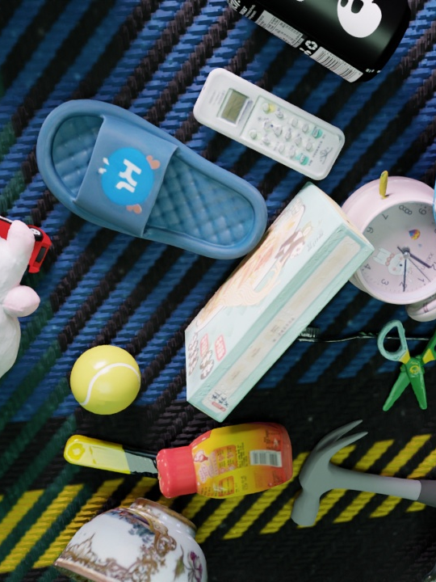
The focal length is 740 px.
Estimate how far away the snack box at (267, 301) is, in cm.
65.0
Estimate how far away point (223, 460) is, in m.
0.725
